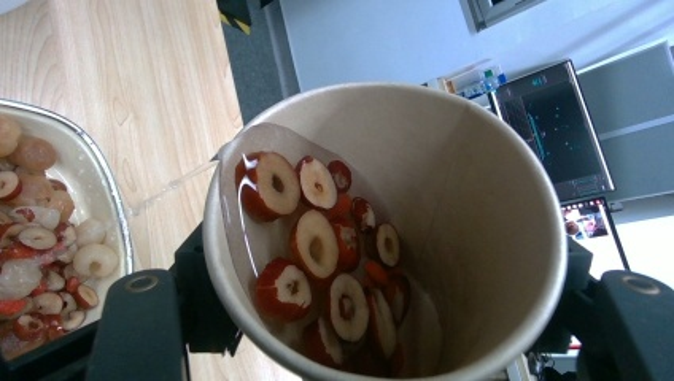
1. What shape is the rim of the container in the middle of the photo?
The rim is round.
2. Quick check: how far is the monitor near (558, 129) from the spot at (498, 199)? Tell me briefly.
Around 1725mm.
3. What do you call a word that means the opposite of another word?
An antonym
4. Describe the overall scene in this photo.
A gripper with dark jaws holds a pale cup containing clear liquid and sliced red-skinned pieces with holes in the middle. To the left, a tray of similar food pieces sits on a light wood-grain table. Screens and a pale wall are visible in the background.
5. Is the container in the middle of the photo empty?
No, it has liquid and sliced pieces in it.
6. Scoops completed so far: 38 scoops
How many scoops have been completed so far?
38 scoops
